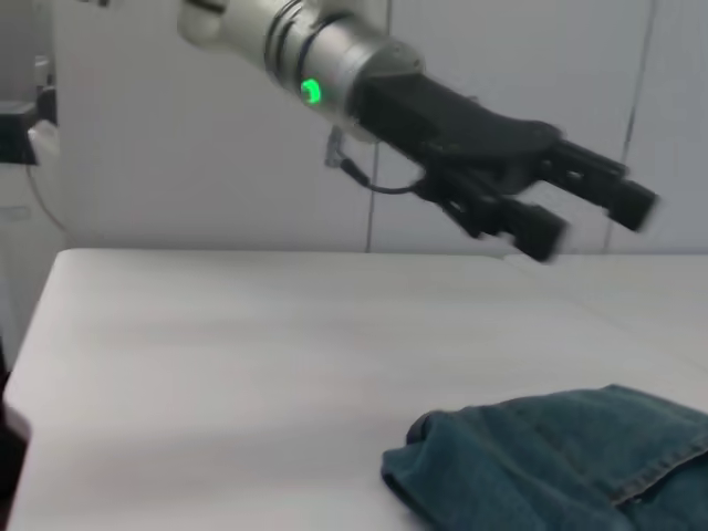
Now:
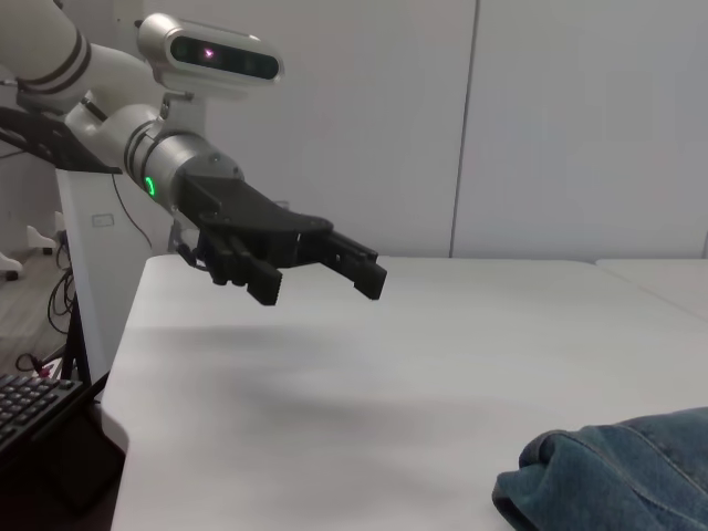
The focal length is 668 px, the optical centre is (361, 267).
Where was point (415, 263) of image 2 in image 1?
[332, 258]
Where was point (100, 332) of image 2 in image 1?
[15, 327]
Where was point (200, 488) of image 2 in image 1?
[99, 474]
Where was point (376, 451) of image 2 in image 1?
[275, 436]
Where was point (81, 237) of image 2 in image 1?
out of view
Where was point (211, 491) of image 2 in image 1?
[110, 477]
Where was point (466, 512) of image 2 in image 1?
[353, 488]
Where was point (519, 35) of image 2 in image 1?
[429, 40]
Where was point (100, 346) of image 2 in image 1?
[15, 342]
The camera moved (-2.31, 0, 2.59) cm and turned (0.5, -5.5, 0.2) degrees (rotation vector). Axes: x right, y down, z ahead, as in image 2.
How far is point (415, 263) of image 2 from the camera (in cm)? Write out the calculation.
Same point in image 1: (332, 258)
Lens distortion: small
Without the rotation = (332, 258) rotated by (-0.5, 5.5, -0.2) degrees = (396, 264)
Shift in x = 396 - 415 = -19 px
Pixels from centre = 396 - 361 = 35 px
Depth = (focal length * move right - pixels from centre * move ahead) / shift = (668 * (-2.31) - 35 * 2.59) / (-19) = (-1543.08 - 90.65) / (-19) = -1633.73 / (-19) = 86.0 cm
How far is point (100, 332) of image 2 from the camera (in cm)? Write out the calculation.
Same point in image 1: (15, 327)
Lens distortion: small
Without the rotation = (15, 327) rotated by (-0.5, 5.5, -0.2) degrees = (93, 331)
Shift in x = 93 - 100 = -7 px, too small to triangulate
Depth: about 150.8 cm
